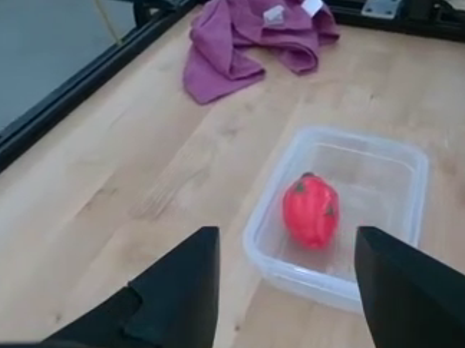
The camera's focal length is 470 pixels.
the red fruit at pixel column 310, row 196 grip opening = 5 cm
